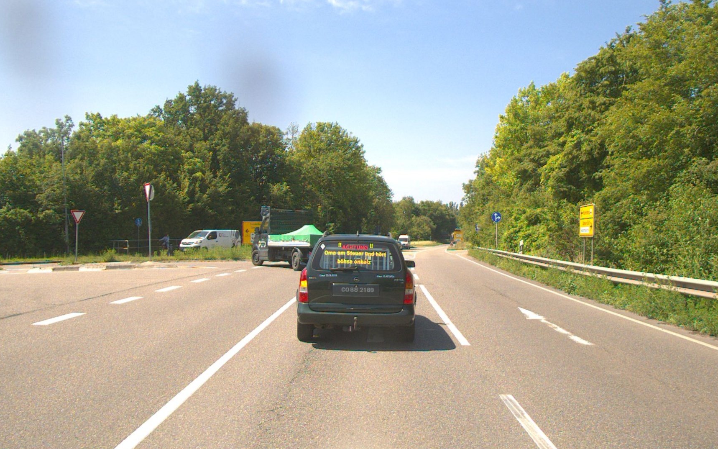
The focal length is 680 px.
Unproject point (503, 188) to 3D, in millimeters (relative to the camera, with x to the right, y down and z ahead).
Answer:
(11174, -2608, 51870)

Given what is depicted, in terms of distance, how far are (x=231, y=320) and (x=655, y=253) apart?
1205cm

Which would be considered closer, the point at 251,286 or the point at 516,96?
the point at 251,286

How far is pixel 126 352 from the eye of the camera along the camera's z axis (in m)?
8.24

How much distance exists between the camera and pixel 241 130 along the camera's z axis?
63915 mm

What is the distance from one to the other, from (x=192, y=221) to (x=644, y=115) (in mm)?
42891

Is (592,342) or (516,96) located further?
(516,96)

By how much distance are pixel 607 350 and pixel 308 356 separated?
13.0 feet

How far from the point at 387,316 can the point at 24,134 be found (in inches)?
2105

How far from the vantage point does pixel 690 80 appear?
20.7m

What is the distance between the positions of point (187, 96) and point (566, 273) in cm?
5464

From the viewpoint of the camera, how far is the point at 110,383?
6.69 metres

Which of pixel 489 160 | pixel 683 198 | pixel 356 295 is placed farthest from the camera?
pixel 489 160

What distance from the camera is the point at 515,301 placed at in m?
15.2

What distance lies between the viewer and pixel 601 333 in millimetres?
10485

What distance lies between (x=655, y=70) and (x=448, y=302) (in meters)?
10.9

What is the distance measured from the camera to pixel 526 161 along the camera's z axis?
46868mm

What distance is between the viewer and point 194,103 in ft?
221

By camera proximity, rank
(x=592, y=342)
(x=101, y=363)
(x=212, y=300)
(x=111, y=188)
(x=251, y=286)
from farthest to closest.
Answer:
1. (x=111, y=188)
2. (x=251, y=286)
3. (x=212, y=300)
4. (x=592, y=342)
5. (x=101, y=363)

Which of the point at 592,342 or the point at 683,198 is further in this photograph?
the point at 683,198

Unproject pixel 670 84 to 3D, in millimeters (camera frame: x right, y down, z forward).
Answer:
(9752, -4180, 20928)

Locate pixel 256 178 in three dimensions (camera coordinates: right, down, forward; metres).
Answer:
(-11.25, -4.78, 74.18)

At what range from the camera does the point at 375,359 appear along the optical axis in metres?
8.10
